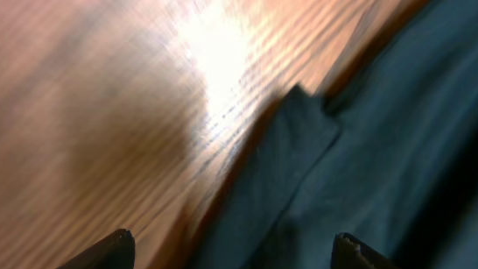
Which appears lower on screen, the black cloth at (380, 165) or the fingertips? The fingertips.
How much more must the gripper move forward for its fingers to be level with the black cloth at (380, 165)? 6.6 cm.
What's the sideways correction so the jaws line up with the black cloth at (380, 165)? Right by 8.2 cm.
